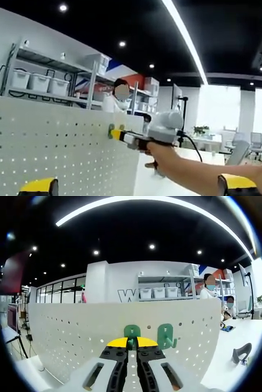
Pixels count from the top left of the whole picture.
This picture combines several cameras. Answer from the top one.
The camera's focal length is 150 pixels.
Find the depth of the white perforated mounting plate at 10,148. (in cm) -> 20.3
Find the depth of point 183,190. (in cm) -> 66.3
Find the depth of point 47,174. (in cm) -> 26.5
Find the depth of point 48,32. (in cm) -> 247.3
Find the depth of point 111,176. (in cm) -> 44.8
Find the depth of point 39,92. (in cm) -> 192.7
